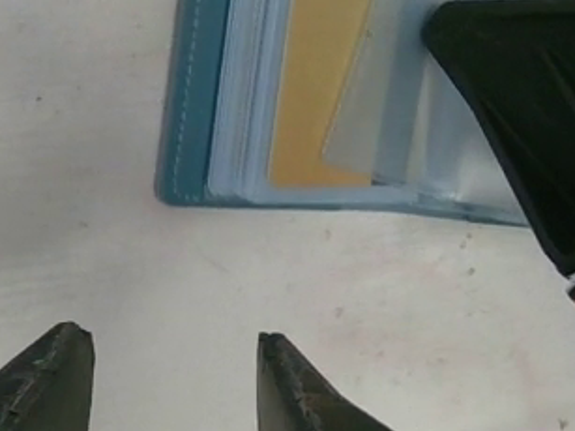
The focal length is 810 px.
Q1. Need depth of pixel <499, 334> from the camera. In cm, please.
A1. The depth is 29.6 cm.

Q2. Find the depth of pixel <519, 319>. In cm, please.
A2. 29.9 cm.

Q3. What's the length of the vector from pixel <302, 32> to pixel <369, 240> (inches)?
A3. That's roughly 2.8 in.

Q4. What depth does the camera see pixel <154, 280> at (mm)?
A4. Approximately 227 mm.

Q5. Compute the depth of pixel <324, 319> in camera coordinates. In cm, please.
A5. Around 25.9 cm.

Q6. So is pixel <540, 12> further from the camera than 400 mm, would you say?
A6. No

